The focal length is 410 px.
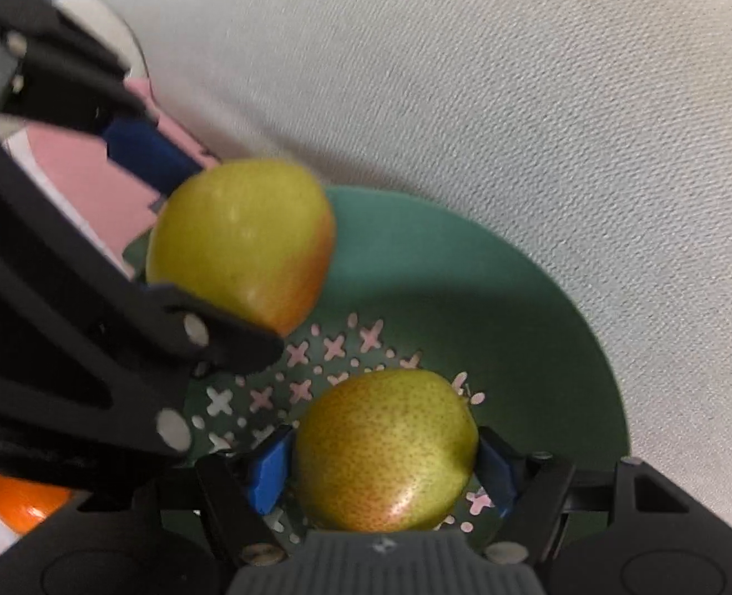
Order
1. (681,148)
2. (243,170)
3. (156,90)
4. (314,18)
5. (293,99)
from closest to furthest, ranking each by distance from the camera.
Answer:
(243,170) → (681,148) → (314,18) → (293,99) → (156,90)

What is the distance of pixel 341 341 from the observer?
225 millimetres

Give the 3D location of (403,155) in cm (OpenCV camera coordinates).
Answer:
(2.0, -8.0, 22.4)

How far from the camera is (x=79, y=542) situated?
1.93 inches

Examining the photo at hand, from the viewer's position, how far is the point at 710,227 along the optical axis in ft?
0.48

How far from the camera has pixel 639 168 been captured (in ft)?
0.52

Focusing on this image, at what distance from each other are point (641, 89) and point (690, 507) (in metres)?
0.18

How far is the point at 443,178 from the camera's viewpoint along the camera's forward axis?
21.6 cm

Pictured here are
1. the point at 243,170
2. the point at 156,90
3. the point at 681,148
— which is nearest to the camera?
the point at 243,170

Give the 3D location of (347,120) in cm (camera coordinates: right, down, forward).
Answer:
(-1.2, -10.6, 23.5)

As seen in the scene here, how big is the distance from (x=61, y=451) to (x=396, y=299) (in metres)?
0.18

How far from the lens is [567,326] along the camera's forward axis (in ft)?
0.56

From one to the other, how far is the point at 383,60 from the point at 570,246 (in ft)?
0.47

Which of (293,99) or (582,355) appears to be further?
(293,99)

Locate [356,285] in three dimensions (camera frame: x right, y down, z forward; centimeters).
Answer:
(-0.5, -0.6, 21.6)

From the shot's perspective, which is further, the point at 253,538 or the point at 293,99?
the point at 293,99

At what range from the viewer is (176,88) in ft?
1.04

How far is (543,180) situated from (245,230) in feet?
0.48

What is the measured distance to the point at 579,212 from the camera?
182mm

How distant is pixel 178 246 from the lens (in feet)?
0.37

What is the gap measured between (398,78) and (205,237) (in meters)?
0.15

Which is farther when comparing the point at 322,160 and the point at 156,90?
the point at 156,90

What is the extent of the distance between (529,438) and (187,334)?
0.16 metres
